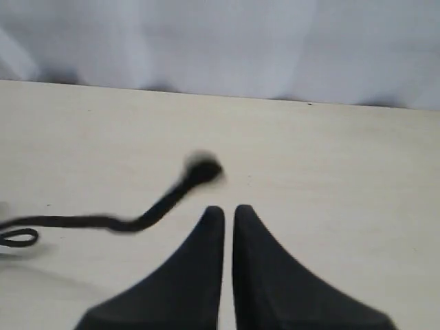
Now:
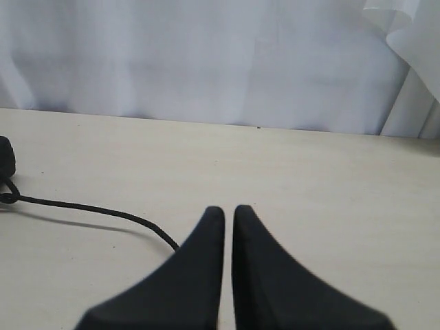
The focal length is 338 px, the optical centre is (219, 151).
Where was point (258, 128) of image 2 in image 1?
[309, 104]
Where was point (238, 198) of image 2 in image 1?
hidden
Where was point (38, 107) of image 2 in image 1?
[42, 77]
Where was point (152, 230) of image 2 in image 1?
hidden
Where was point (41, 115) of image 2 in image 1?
[47, 93]
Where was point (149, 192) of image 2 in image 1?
[169, 238]
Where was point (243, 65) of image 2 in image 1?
[293, 34]
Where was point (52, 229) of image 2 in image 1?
[64, 306]
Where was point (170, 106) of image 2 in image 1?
[196, 79]
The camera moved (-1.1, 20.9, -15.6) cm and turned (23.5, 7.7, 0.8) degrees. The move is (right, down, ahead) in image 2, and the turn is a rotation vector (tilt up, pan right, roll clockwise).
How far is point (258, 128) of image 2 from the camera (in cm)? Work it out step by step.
In image 1: (309, 104)
Lens distortion: small
Corrected for the turn = (309, 104) rotated by (-23.5, -7.7, -0.8) degrees = (263, 244)
Disparity in y = 244 - 128 = 116 px
Pixels from centre = 244 - 151 = 93 px
Depth = (focal length · move down - pixels from centre · move ahead) / disparity = (338 · 20.9 - 93 · (-15.6)) / 116 = (7064.2 - (-1450.8)) / 116 = 8515 / 116 = 73.4 cm
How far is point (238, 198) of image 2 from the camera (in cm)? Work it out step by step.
In image 1: hidden, so can't triangulate
Depth by eye ≈ 49.9 cm
